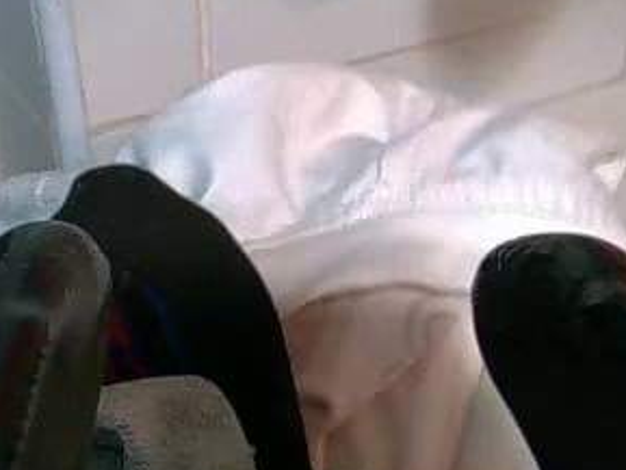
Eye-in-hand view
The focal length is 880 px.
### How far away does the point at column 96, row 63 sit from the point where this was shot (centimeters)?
approx. 34.0 centimeters

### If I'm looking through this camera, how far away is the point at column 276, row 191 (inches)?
approx. 8.6 inches

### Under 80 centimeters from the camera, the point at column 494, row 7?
yep

